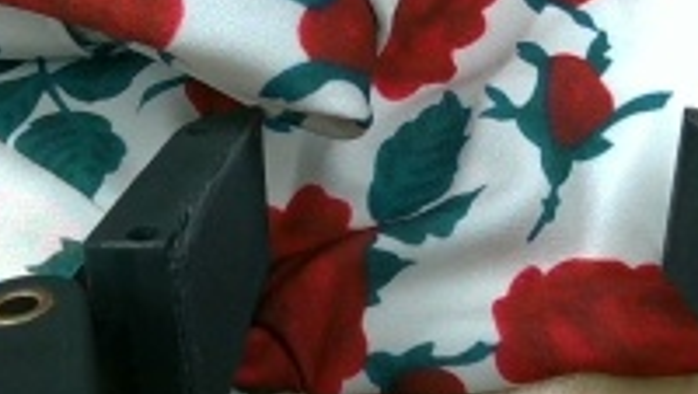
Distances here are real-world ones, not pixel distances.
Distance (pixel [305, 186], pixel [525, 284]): 3.1 centimetres
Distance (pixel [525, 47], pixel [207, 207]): 6.2 centimetres
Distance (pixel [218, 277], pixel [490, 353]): 3.9 centimetres
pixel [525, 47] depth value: 11.2 centimetres
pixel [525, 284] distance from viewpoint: 9.2 centimetres
